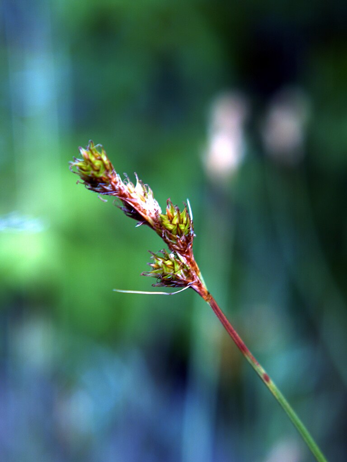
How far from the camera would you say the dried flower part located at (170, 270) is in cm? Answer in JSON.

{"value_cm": 10.4}

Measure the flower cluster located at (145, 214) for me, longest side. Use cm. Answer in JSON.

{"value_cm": 2.7}

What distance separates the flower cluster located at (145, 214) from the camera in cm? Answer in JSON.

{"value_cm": 10.6}

